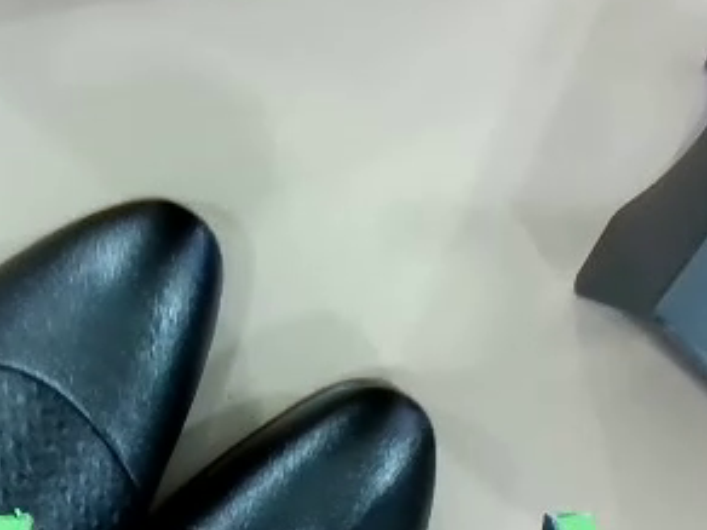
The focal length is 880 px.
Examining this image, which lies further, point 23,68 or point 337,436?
point 23,68

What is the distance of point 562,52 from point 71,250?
19.2cm

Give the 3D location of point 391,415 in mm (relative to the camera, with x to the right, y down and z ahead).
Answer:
(11, 41, 239)

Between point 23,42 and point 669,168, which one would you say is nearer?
point 23,42

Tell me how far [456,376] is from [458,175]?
6.7cm

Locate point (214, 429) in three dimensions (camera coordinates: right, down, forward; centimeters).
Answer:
(-4.1, 4.9, 25.8)

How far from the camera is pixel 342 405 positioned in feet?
0.79

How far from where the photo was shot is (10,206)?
25.3 cm

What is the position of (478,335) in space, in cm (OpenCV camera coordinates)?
(4.1, 2.3, 28.4)

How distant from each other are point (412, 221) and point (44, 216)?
117 millimetres

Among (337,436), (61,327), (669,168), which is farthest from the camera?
(669,168)

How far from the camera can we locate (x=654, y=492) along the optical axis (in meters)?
0.29

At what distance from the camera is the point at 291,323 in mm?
269

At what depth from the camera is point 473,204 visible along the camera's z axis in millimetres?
292

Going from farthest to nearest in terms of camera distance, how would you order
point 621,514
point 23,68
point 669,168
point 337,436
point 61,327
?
point 669,168 > point 621,514 > point 23,68 > point 337,436 > point 61,327

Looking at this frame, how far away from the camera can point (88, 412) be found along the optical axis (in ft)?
0.67

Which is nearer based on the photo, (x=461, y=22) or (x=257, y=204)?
(x=257, y=204)

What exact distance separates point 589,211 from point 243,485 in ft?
0.52

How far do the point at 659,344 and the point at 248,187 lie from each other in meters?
0.15

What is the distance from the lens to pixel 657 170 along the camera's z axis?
315 millimetres

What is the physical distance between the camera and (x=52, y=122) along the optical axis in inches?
10.26

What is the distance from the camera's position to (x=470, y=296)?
0.938ft

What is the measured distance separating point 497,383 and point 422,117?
9.2 cm
